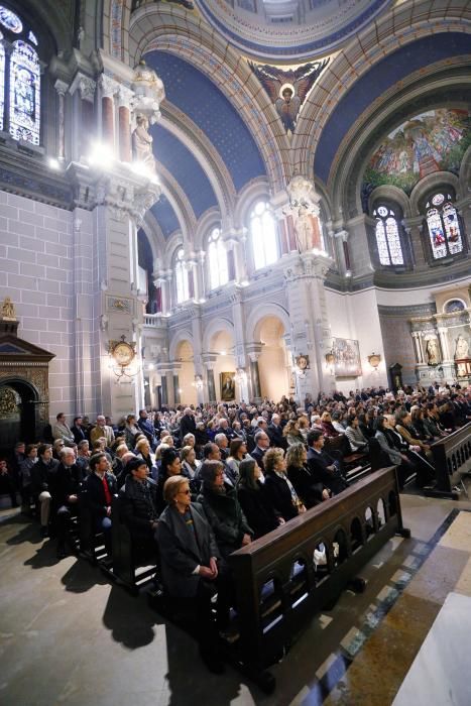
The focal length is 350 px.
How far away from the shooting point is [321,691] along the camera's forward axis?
1.86 m

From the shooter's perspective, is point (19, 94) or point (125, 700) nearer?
point (125, 700)

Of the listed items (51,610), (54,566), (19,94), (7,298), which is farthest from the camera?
(19,94)

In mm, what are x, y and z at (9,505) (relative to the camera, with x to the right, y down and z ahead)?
(-3874, 2620, 5996)

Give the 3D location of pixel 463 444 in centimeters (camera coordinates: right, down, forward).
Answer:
(368, 148, 565)

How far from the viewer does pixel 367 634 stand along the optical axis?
2260mm

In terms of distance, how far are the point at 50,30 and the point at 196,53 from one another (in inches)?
254

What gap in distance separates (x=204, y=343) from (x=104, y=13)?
13299 mm

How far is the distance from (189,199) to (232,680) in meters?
21.3

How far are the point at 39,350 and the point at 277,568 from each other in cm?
691

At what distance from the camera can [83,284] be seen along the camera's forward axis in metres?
8.46

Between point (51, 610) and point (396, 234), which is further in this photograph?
point (396, 234)

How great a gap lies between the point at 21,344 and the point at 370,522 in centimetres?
707

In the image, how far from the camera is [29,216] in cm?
808

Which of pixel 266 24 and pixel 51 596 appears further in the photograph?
pixel 266 24

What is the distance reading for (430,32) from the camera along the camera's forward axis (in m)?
14.4

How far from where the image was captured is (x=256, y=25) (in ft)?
49.5

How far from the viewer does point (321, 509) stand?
2684mm

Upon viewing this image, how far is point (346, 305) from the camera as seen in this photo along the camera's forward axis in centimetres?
1839

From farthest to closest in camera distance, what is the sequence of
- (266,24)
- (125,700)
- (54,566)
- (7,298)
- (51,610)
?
1. (266,24)
2. (7,298)
3. (54,566)
4. (51,610)
5. (125,700)

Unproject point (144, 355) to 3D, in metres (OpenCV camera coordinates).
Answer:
(-5.28, 0.15, 20.33)

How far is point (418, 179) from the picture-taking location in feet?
66.0

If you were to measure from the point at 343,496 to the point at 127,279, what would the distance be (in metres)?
7.51
